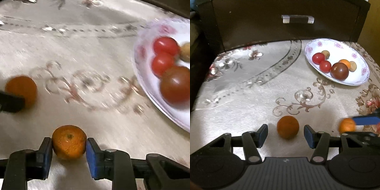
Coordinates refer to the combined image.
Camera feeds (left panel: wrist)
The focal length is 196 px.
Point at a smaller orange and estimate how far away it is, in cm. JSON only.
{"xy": [69, 142], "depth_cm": 13.3}
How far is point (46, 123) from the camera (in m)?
0.198
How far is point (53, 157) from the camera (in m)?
0.178
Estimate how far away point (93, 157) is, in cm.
10.5
